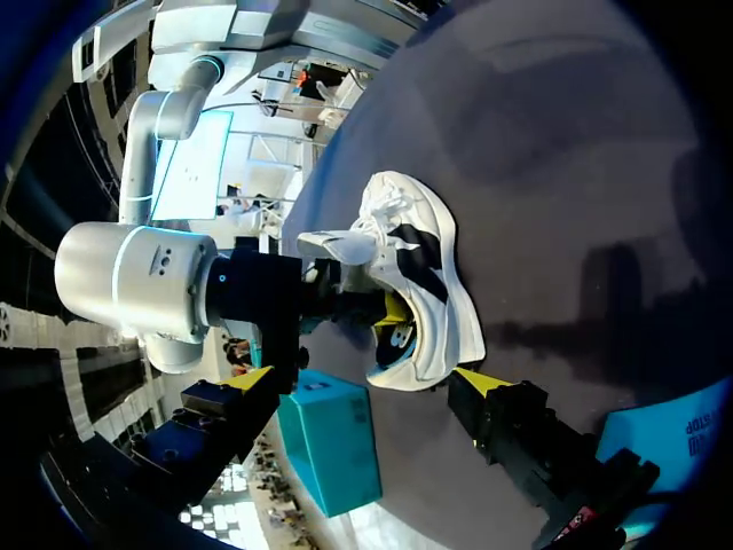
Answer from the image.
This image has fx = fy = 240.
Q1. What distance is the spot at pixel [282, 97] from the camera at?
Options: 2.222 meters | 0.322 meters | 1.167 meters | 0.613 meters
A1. 2.222 meters

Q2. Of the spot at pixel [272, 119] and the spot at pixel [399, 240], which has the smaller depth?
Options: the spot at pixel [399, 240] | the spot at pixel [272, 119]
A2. the spot at pixel [399, 240]

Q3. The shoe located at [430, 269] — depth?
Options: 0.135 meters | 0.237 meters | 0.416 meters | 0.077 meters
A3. 0.237 meters

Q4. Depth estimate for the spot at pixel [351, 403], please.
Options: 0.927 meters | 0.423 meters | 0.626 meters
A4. 0.423 meters

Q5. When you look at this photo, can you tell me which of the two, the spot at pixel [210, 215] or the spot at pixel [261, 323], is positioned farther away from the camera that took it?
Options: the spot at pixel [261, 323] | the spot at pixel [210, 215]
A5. the spot at pixel [210, 215]

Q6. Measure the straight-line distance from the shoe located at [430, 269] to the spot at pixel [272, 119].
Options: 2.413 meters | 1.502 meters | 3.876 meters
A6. 3.876 meters

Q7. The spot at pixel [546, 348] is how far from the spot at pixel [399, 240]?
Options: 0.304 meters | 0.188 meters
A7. 0.188 meters

